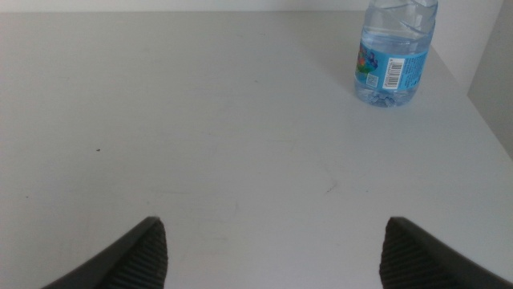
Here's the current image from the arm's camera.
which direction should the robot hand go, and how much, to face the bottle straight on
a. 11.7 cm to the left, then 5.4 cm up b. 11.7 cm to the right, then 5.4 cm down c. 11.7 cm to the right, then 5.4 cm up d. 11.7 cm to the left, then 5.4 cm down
c. 11.7 cm to the right, then 5.4 cm up
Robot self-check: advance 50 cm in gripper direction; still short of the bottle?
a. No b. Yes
a. No
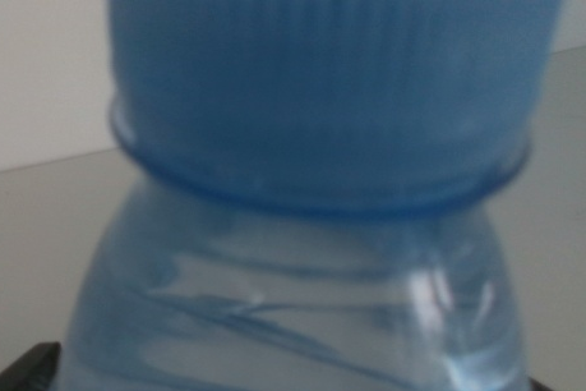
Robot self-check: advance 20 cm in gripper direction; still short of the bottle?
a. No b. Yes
a. No
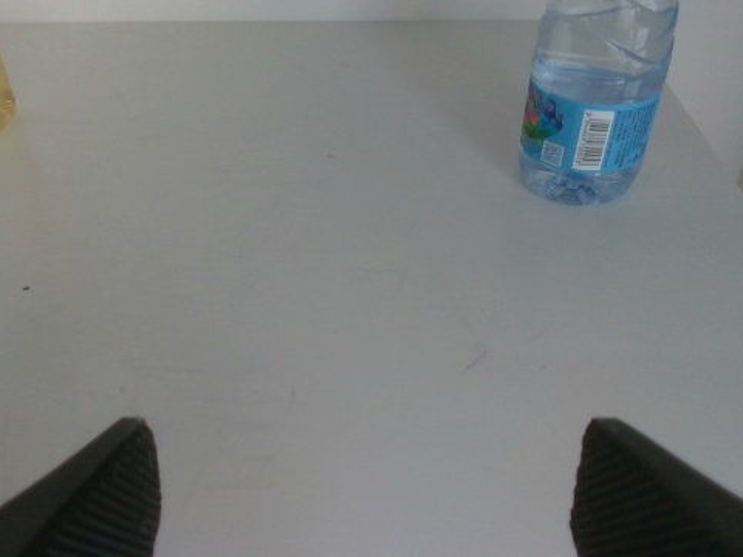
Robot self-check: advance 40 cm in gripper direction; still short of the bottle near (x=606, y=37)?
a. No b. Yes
a. No
